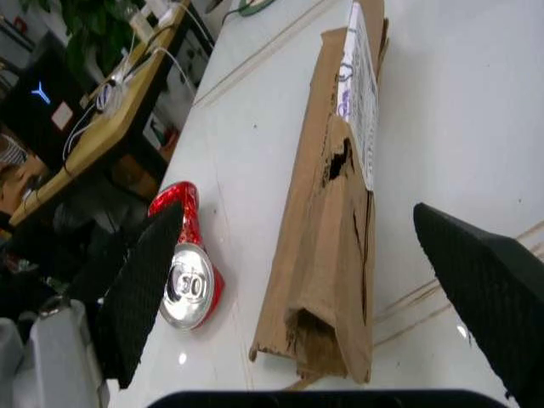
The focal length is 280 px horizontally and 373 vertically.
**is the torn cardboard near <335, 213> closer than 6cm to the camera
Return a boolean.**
False

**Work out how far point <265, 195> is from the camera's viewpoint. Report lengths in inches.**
The distance between the lens and point <265, 195> is 10.3in.

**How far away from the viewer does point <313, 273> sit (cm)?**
The estimated depth of point <313, 273> from the camera is 10.4cm.

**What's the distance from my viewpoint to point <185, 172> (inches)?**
Point <185, 172> is at a depth of 15.1in.

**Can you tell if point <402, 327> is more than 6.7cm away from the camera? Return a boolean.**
True

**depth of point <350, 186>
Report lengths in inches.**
From the lens, point <350, 186> is about 5.0in away.

